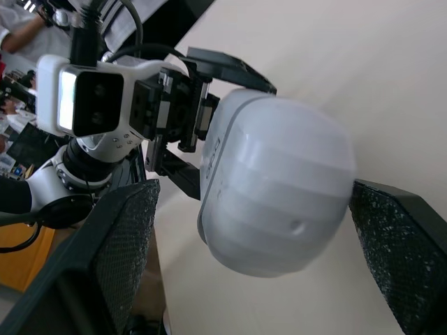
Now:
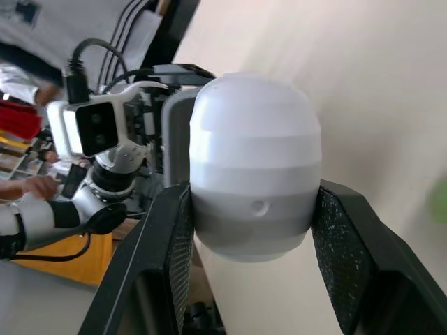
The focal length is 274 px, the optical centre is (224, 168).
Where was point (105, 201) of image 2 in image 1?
[70, 189]
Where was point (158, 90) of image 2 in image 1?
[180, 77]
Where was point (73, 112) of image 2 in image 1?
[74, 76]
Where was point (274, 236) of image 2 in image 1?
moved
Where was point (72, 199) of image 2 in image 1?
[28, 179]
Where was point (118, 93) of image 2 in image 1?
[130, 66]
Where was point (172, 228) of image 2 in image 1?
on the gripper
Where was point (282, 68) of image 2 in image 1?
[307, 91]
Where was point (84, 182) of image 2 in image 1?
[51, 161]
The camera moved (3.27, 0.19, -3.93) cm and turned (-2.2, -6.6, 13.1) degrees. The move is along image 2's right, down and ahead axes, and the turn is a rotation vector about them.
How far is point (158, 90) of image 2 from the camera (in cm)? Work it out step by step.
Same point in image 1: (180, 77)
Lens distortion: small
Without the rotation = (180, 77) rotated by (2.2, 6.6, -13.1) degrees = (191, 76)
Parallax in x = 191 - 158 = 33 px
Pixels from centre = 191 - 224 = -33 px
Depth = (focal length * move right - pixels from centre * move ahead) / parallax = (274 * 3.27 - (-33) * (-3.93)) / 33 = (895.98 - 129.69) / 33 = 766.29 / 33 = 23.2 cm
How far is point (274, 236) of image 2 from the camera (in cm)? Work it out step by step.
Same point in image 1: it moved, so can't triangulate
Estimated depth: about 8.3 cm
